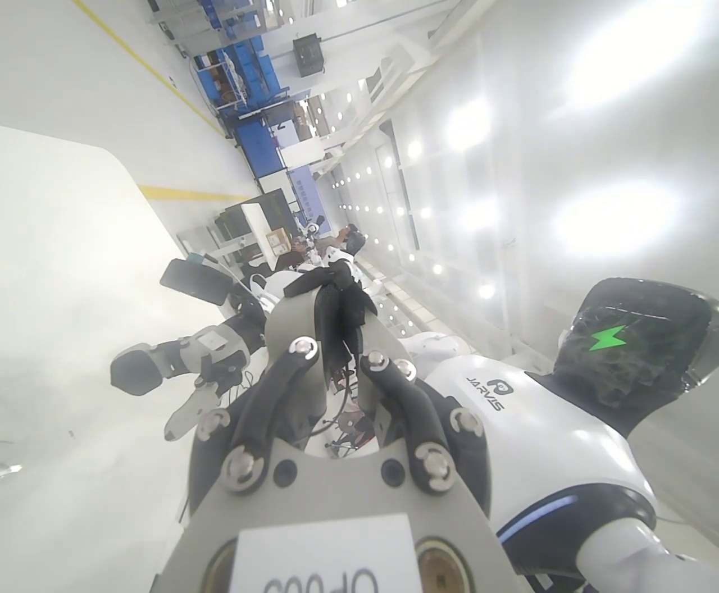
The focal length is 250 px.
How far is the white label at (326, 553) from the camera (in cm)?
4.8
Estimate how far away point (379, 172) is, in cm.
631.8
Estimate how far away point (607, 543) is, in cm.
28.4
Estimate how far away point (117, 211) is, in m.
0.541
